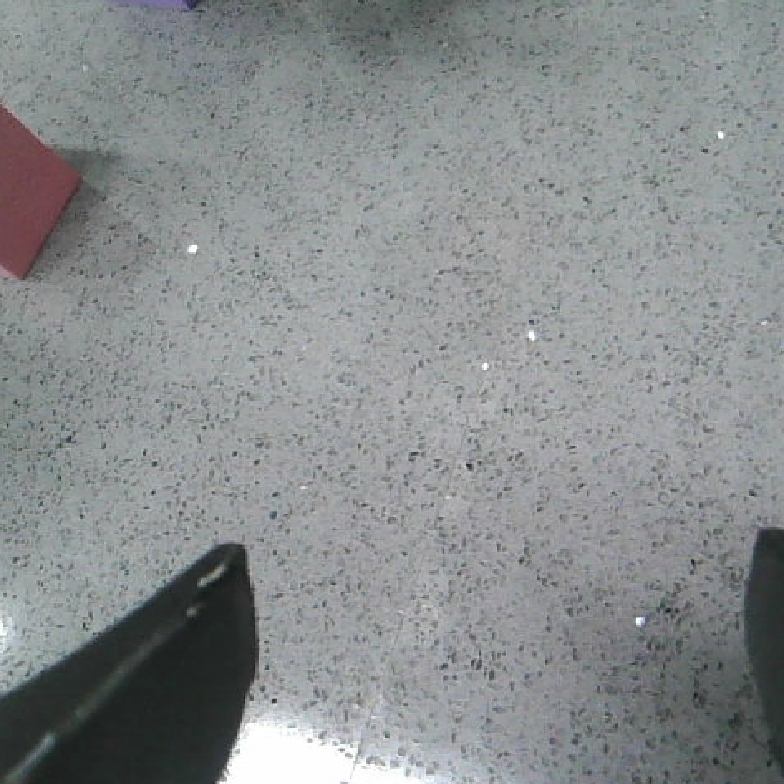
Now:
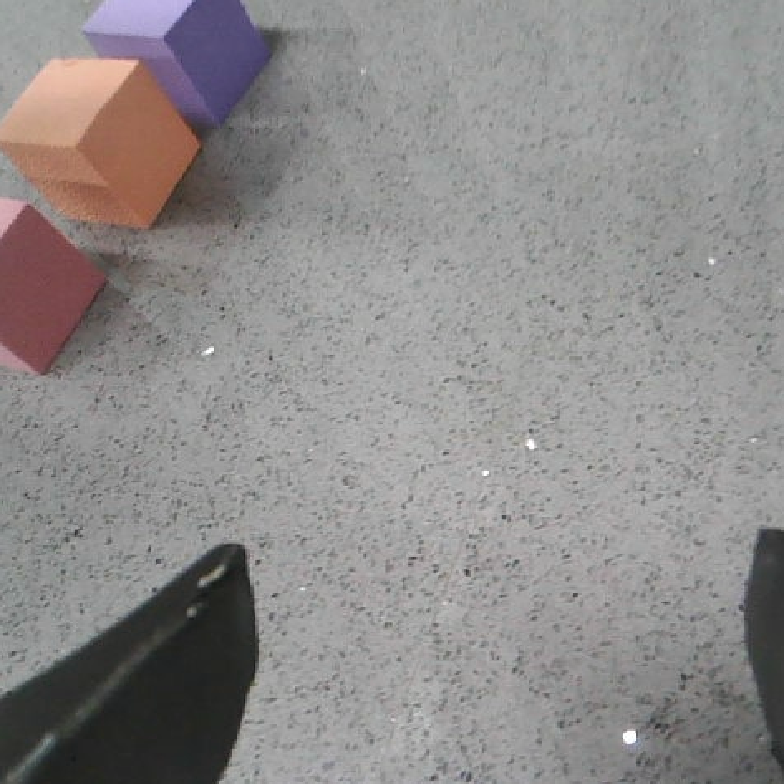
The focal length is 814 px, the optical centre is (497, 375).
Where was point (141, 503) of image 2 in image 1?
[133, 406]
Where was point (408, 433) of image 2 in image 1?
[404, 328]
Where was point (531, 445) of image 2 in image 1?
[531, 336]
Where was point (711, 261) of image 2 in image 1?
[720, 135]
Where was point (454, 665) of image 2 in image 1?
[461, 557]
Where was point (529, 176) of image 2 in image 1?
[523, 50]
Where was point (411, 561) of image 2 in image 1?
[412, 456]
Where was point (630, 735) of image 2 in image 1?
[640, 620]
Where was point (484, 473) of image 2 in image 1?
[484, 366]
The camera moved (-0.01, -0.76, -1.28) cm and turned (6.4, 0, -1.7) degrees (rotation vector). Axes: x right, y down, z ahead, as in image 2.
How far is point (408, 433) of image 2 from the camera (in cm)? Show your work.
In image 1: (404, 328)
Lens distortion: small
With the camera's turn undone = (404, 328) rotated by (-6.4, 0, 1.7) degrees = (404, 416)
Disparity in y = 416 - 433 = -17 px
Pixels from centre = 416 - 375 = 41 px
Depth = (focal length * move down - pixels from centre * move ahead) / disparity = (814 * (-0.76) - 41 * (-1.28)) / (-17) = (-618.64 - (-52.48)) / (-17) = -566.16 / (-17) = 33.3 cm
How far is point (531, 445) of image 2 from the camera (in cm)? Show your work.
In image 1: (531, 336)
Lens distortion: small
With the camera's turn undone = (531, 336) rotated by (-6.4, 0, 1.7) degrees = (531, 428)
Disparity in y = 428 - 445 = -17 px
Pixels from centre = 428 - 375 = 53 px
Depth = (focal length * move down - pixels from centre * move ahead) / disparity = (814 * (-0.76) - 53 * (-1.28)) / (-17) = (-618.64 - (-67.84)) / (-17) = -550.8 / (-17) = 32.4 cm
